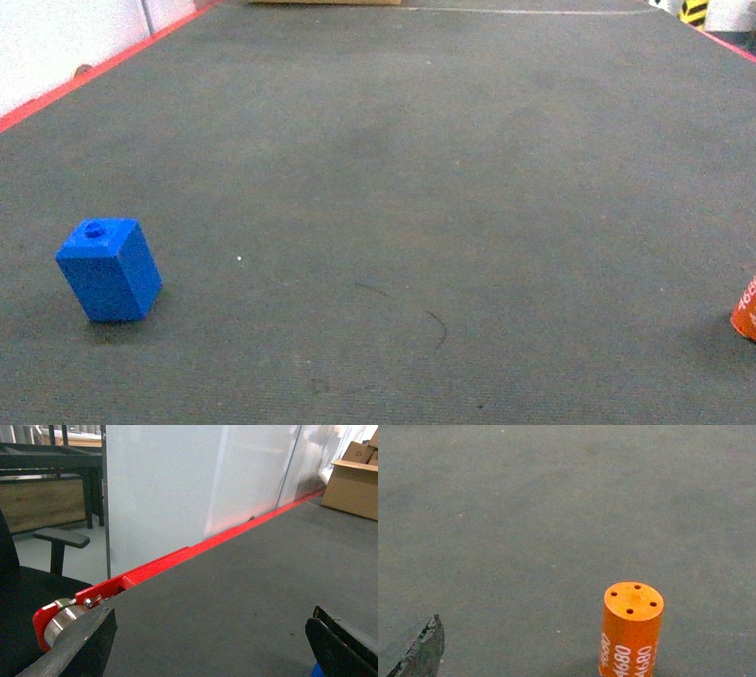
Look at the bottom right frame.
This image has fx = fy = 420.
What's the planar correction from the current tool axis to the orange cap at pixel (629,634) in cm? Positive means right and up.
+3.6, -14.8
what's the forward distance to the orange cap at pixel (629,634) from the fingertips along the tool axis
Give it in cm.
15.2
